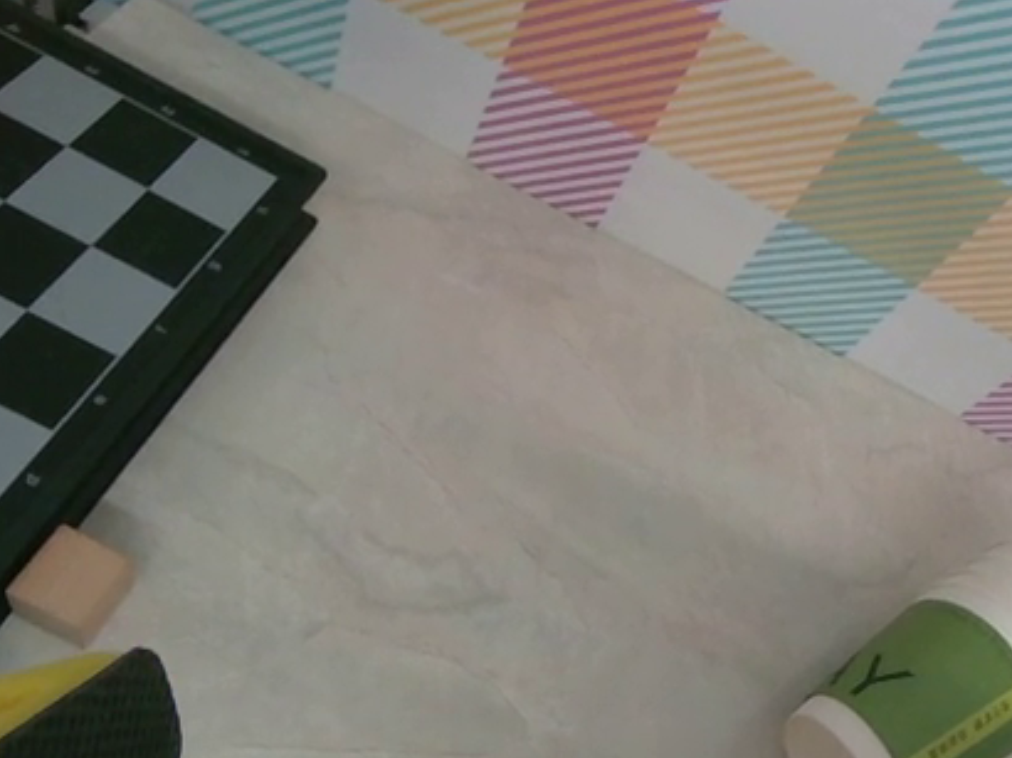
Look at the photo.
(1) Which image half, left or right, should the arm drop a lid in so it is on the other side from the part of the chessboard @ (x=77, y=228)?
Solution: right
(2) Suppose the small wooden block @ (x=77, y=578) moved straight down the image without any sideways drift. Would it end up in the left half of the frame?
Solution: yes
